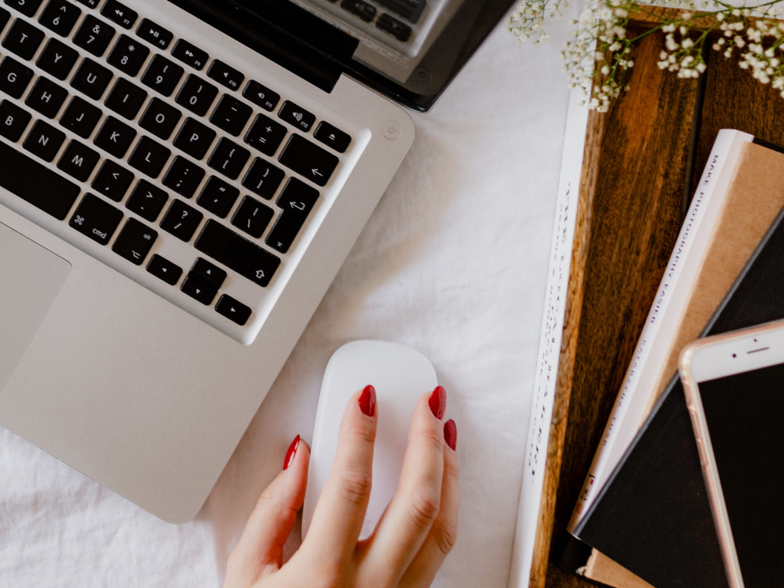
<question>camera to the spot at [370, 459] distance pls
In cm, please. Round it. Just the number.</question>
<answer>54</answer>
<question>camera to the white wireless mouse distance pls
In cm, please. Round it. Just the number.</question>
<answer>56</answer>
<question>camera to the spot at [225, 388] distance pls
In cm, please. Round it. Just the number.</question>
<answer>55</answer>
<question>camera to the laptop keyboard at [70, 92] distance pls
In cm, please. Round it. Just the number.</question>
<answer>54</answer>
